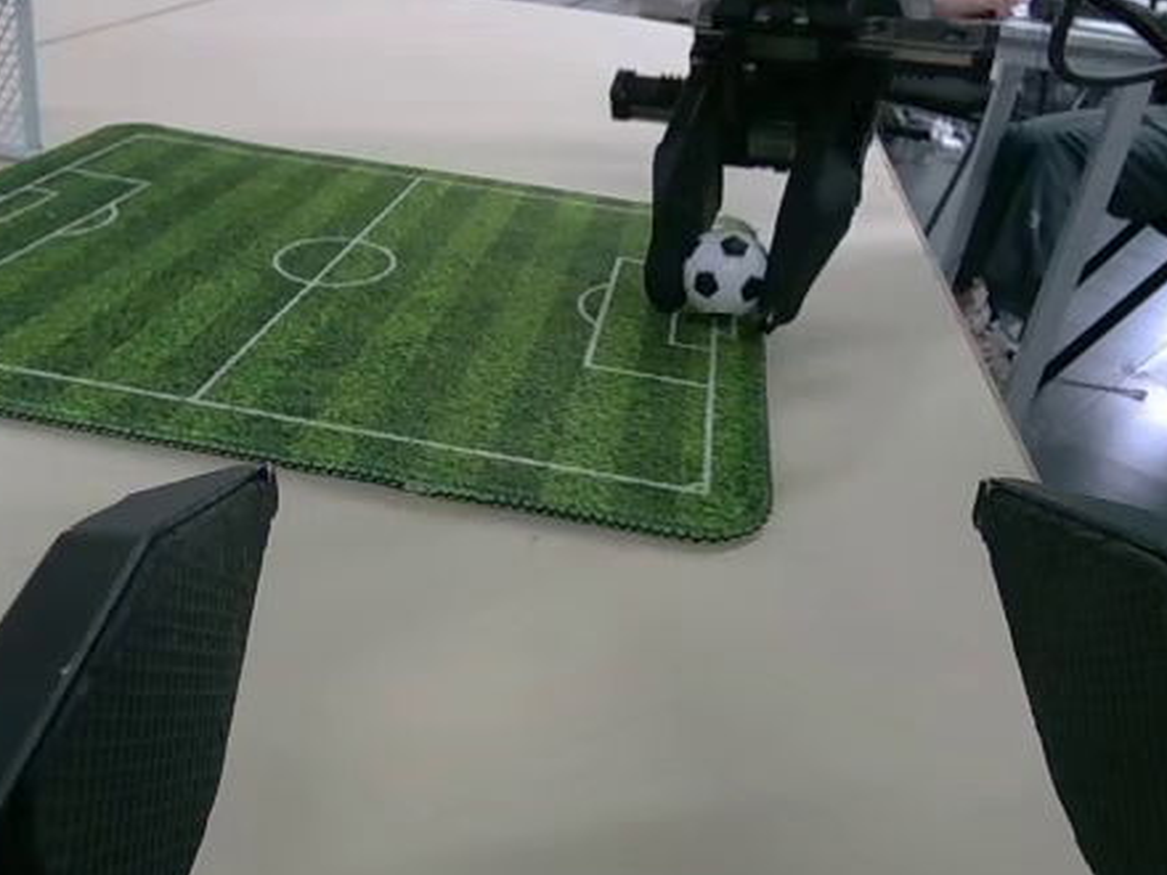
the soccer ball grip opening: 21 millimetres.
